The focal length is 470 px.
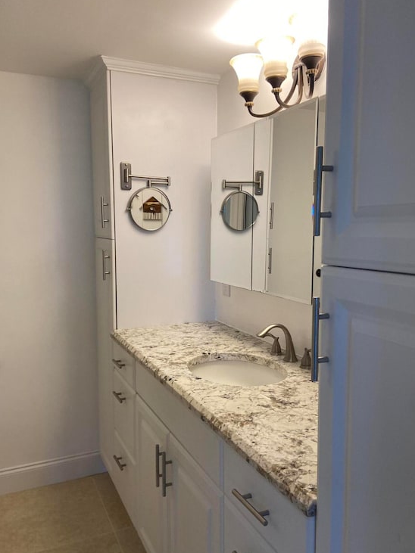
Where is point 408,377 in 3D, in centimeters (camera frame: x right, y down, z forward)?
(29, 15, 68)

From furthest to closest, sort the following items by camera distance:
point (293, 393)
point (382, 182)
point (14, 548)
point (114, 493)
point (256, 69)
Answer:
1. point (114, 493)
2. point (14, 548)
3. point (256, 69)
4. point (293, 393)
5. point (382, 182)

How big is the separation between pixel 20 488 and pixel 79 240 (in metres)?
1.47

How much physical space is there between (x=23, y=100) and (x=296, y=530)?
244 cm

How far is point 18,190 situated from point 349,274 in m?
2.22

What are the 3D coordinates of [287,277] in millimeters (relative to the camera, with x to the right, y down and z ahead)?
(314, 3, 1841)

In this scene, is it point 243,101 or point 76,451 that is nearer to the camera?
point 243,101

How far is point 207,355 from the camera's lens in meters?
1.95

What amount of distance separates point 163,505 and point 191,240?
1.32m

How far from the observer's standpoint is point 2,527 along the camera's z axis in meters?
2.36

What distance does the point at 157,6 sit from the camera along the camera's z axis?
1.72 metres

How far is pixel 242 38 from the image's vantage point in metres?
1.98

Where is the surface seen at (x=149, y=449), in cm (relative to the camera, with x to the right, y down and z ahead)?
(-23, 70, 189)

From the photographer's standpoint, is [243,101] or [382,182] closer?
[382,182]

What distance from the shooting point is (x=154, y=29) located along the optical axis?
1923 millimetres

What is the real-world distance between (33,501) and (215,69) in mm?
2522

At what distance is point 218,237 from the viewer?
2.37 m

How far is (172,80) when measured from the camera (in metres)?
2.41

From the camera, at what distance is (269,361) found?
1.89 metres

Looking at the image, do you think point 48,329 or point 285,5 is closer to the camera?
point 285,5

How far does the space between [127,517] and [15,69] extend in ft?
7.89

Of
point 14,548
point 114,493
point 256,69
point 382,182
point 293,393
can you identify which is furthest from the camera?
point 114,493

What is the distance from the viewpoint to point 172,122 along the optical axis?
7.96 ft
